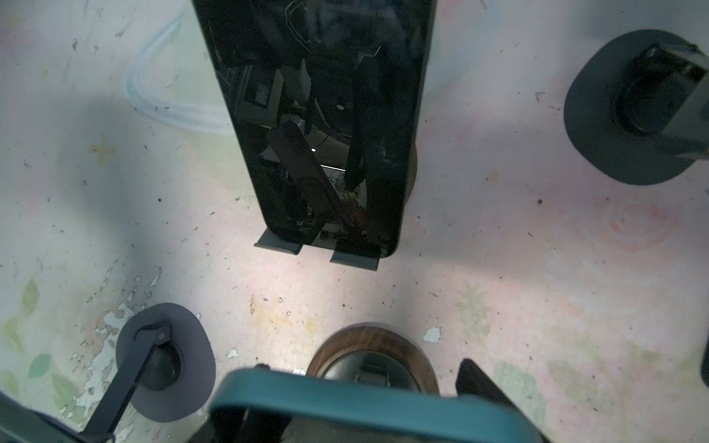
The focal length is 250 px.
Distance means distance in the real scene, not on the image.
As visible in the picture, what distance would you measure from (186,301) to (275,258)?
0.258 feet

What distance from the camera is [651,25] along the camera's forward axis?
5.99 inches

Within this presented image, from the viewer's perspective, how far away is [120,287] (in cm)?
19.9

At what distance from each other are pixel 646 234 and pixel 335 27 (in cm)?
20.7

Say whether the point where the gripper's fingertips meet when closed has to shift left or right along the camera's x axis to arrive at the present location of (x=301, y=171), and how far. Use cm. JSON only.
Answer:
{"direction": "left", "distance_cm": 2.4}

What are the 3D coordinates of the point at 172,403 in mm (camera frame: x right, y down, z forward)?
(-146, 125, 193)

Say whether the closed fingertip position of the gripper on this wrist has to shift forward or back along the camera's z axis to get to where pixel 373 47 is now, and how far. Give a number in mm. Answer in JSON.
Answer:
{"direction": "back", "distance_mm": 22}

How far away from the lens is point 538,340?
0.161 meters

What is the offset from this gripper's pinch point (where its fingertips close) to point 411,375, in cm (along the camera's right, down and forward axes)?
(3.4, 3.6, 6.6)

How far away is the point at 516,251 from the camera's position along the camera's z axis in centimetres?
16.2

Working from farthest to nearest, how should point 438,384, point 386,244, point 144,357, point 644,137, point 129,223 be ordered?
point 129,223 → point 144,357 → point 644,137 → point 386,244 → point 438,384

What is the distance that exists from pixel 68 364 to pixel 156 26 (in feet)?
0.869

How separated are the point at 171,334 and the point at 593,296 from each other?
0.297 m

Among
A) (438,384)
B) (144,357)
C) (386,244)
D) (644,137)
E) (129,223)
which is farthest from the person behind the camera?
(129,223)

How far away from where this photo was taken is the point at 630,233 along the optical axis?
0.154 m

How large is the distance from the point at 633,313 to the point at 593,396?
54mm

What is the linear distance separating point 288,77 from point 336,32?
0.021 m

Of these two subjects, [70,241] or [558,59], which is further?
[70,241]

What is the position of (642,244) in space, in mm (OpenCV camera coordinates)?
(173, 7, 153)

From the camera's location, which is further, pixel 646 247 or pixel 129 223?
pixel 129 223

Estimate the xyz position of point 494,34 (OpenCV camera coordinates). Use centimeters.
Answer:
(8.8, -12.0, 16.3)

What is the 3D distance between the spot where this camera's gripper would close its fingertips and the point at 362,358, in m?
0.074

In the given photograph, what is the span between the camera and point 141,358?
6.77 inches

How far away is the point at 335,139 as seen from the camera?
9.4 cm

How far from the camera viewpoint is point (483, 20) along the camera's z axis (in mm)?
164

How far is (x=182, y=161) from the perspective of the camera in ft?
0.628

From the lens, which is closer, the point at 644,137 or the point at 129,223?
the point at 644,137
